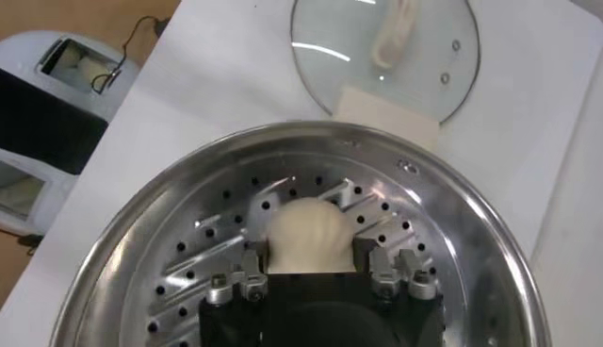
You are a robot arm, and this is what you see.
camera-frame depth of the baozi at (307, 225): 227mm.
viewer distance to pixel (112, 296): 214mm.
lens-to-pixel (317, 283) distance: 158mm.
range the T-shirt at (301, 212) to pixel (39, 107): Not found.
